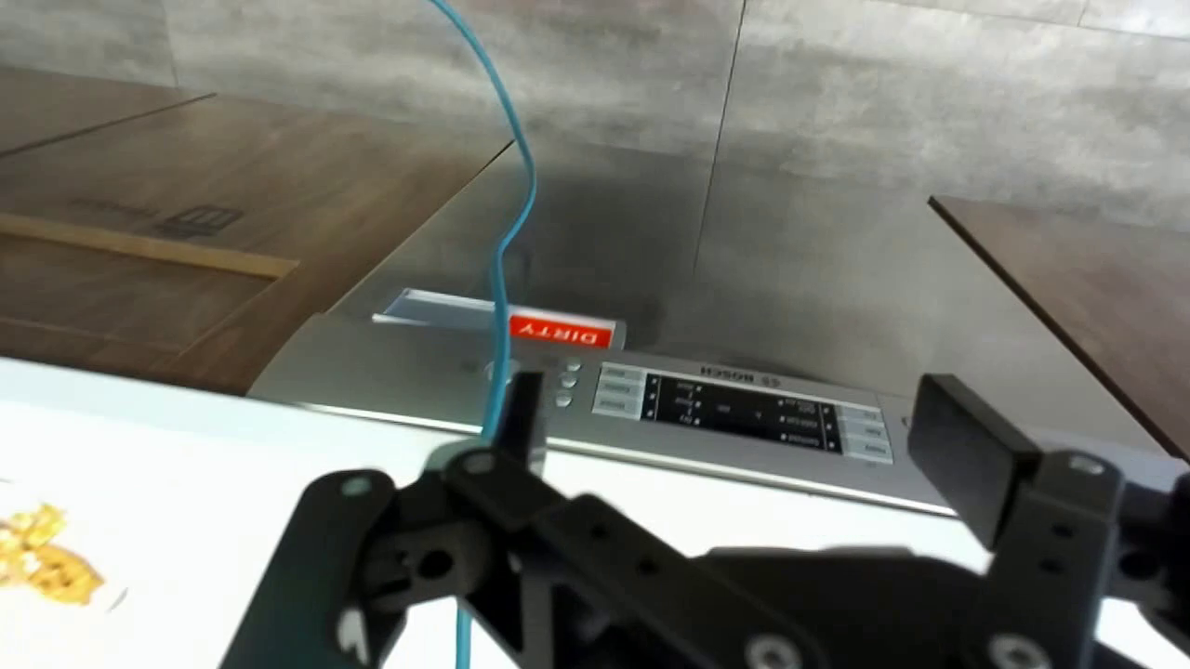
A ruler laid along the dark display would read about 4 inches.
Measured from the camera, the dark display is 16 inches away.
